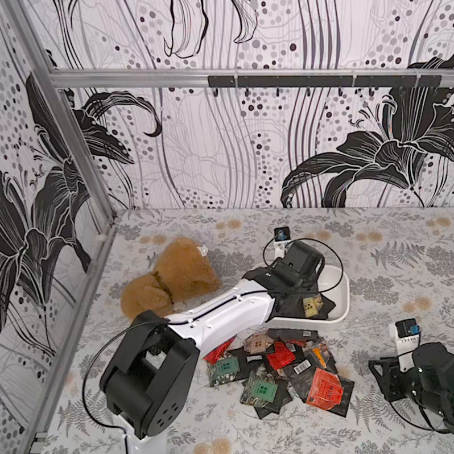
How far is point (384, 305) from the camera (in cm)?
103.6
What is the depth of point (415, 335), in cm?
75.8
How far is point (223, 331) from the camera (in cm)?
57.3
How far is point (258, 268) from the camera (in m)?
0.691
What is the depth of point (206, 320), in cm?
54.4
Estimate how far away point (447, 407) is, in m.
0.641
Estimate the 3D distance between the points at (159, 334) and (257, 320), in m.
0.162
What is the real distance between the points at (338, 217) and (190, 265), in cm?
47.7
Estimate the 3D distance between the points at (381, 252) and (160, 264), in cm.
58.0
